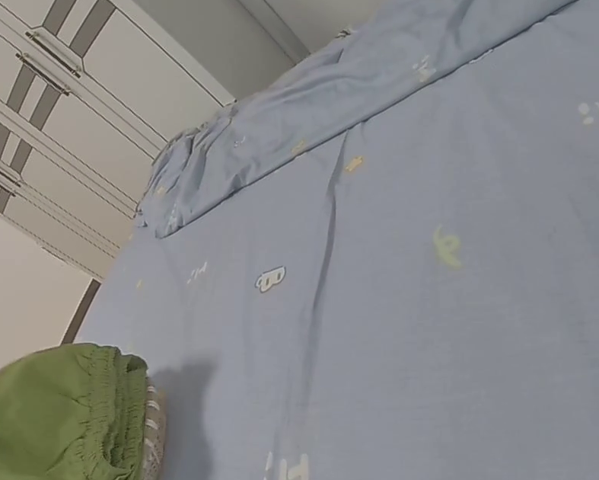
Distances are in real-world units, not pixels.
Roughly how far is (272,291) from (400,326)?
197 millimetres

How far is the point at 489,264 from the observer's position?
28.8 cm

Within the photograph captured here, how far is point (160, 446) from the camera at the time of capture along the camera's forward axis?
401mm

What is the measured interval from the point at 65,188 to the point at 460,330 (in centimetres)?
191.9

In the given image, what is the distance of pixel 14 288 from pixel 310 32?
2383 mm

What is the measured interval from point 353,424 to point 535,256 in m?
0.188

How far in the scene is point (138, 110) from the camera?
53.90 inches

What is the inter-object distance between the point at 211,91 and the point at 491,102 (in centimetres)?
104.0

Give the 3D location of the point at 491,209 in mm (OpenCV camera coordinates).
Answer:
(164, -32, 324)

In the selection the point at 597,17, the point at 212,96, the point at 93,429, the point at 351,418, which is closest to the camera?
the point at 351,418

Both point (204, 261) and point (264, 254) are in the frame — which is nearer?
point (264, 254)

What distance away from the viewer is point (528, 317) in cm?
23.8

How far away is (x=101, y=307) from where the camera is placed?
1.041 m

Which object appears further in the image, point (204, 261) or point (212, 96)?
point (212, 96)

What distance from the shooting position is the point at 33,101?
4.529 feet

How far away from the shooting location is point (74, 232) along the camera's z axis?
198.2 centimetres

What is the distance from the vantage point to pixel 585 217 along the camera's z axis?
0.837 ft

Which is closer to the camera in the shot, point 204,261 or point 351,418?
point 351,418

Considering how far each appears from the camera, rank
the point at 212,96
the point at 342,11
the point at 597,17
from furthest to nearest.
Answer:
the point at 342,11
the point at 212,96
the point at 597,17

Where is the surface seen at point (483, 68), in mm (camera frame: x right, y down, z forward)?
(236, -237, 489)

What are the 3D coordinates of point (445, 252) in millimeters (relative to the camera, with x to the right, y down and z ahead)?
(125, 8, 327)

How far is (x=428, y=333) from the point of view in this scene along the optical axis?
28.5cm

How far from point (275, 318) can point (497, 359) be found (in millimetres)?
255
